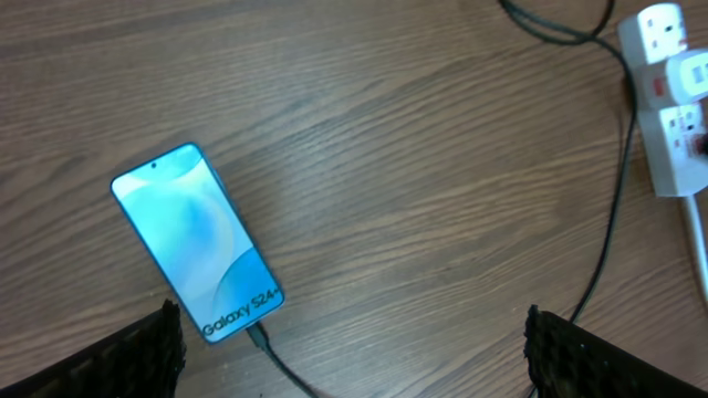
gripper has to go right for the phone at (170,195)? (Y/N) N.
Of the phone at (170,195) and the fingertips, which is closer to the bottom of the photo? The fingertips are closer to the bottom edge than the phone at (170,195).
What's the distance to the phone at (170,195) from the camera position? That's 288 millimeters.
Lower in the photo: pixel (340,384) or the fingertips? Pixel (340,384) is lower in the photo.
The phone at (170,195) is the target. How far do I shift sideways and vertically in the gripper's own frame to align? Move 147 millimeters to the left and 51 millimeters down.
